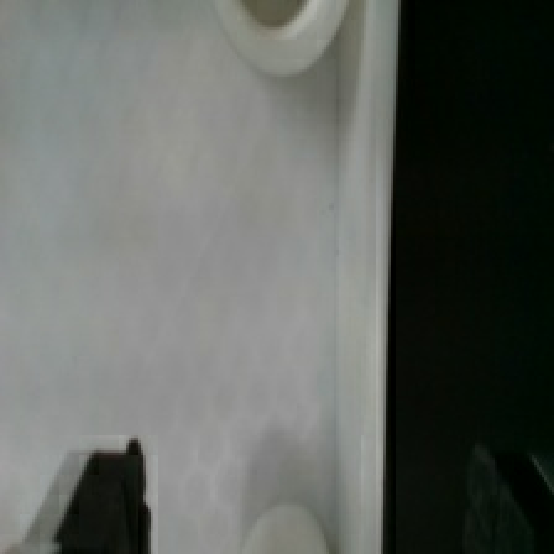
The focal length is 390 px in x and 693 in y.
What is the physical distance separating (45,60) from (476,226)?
14.3cm

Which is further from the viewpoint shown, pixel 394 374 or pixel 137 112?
pixel 394 374

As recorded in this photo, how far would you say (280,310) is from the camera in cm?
13.6

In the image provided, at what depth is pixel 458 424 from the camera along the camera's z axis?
153 mm

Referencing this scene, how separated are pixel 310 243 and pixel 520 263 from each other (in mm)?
79

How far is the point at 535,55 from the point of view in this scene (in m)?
0.131

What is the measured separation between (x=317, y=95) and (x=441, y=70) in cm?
4.1

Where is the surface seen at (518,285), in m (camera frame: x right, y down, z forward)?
(0.088, 0.003, 0.145)

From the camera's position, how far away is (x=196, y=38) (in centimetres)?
11.8

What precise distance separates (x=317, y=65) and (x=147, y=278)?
0.068 meters

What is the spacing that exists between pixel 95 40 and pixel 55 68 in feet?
0.041

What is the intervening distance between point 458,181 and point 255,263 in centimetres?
7.2

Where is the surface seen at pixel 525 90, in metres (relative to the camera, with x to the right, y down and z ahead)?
(0.083, -0.035, 0.133)

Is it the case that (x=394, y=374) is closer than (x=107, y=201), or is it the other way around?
(x=107, y=201)

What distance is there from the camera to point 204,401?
0.138 metres

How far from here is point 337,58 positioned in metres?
0.124

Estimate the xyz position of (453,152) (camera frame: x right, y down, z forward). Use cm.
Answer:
(5.9, -2.3, 13.4)

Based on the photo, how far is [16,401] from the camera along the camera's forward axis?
130 mm

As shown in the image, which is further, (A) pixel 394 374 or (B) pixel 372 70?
(A) pixel 394 374

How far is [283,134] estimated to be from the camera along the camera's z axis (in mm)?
126

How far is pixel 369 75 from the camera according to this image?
0.121m
